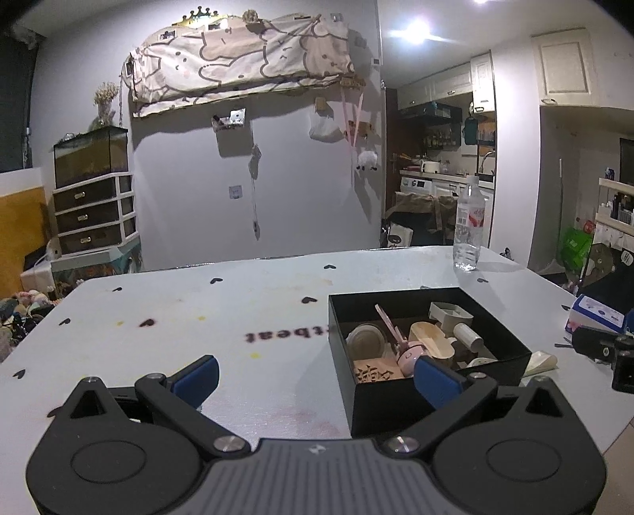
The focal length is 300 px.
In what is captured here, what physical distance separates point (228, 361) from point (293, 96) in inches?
44.98

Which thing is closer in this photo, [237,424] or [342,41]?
[237,424]

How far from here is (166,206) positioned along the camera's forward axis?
114.8cm

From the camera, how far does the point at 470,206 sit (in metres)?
0.597

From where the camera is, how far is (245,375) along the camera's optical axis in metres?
0.342

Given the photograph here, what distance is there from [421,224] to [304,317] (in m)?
1.022

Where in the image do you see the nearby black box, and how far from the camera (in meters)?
(380, 406), 0.238 meters

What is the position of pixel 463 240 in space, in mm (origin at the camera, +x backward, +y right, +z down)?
(-637, 349, -115)

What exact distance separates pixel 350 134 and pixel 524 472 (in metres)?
1.330

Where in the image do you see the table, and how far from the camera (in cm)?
(167, 317), 47.3 cm

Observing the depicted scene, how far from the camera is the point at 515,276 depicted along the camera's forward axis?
0.607 m

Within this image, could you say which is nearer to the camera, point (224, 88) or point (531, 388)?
point (531, 388)

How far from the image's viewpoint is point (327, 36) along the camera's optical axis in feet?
3.023

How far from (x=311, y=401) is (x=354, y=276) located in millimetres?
361

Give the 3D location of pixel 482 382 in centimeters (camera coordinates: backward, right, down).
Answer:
(-8.5, 5.6, 3.1)

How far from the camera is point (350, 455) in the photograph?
57mm

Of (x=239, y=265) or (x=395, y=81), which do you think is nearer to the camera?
(x=239, y=265)

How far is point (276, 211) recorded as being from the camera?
4.131ft

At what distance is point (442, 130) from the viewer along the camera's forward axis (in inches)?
112.36
